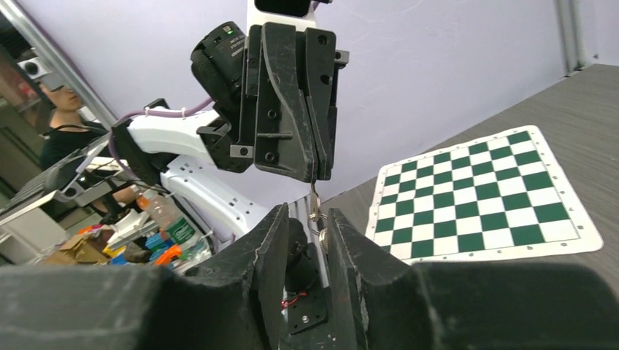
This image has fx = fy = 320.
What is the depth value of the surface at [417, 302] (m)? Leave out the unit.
0.036
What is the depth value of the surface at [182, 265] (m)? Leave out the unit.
0.859
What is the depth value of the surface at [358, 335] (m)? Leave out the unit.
0.065
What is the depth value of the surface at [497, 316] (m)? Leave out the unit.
0.031
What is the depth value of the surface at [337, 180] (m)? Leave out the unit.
0.850
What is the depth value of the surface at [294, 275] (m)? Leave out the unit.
0.538
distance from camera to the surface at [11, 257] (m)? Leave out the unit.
3.216
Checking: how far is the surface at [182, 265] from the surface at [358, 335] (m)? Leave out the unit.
0.898
